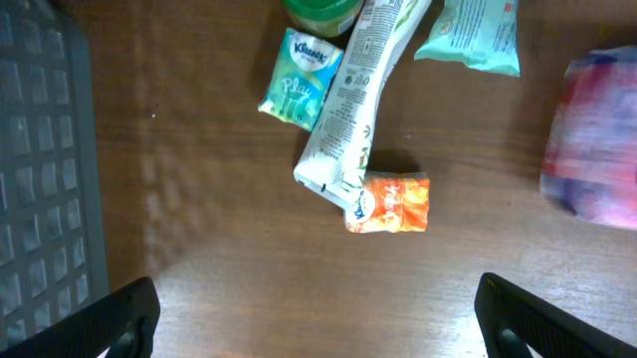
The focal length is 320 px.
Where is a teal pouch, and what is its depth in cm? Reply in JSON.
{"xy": [470, 36], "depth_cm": 24.4}
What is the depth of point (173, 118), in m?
0.32
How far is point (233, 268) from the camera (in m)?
0.34
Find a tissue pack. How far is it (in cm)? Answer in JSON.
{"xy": [298, 82], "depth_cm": 26.8}
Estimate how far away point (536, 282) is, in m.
0.32
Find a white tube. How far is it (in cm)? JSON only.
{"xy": [354, 99], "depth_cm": 25.9}
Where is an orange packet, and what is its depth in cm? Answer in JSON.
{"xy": [391, 203], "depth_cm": 29.0}
